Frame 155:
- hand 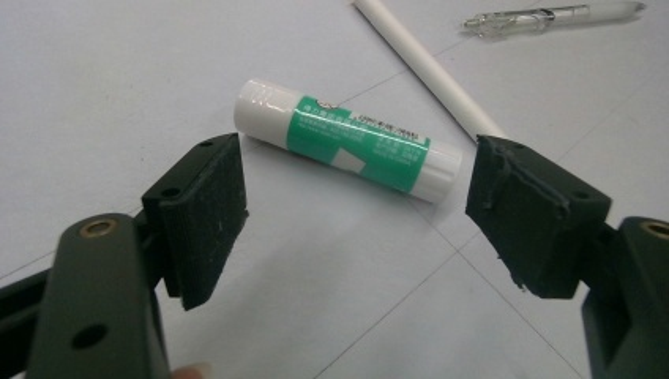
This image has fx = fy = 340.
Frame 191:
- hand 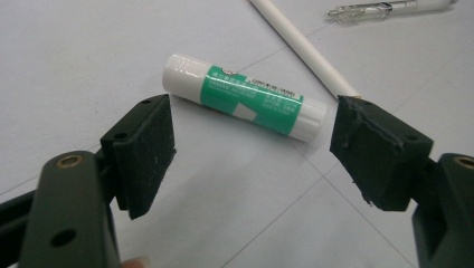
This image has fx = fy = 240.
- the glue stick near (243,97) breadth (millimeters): 24
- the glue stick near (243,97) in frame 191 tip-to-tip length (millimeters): 95
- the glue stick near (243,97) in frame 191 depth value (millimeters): 137
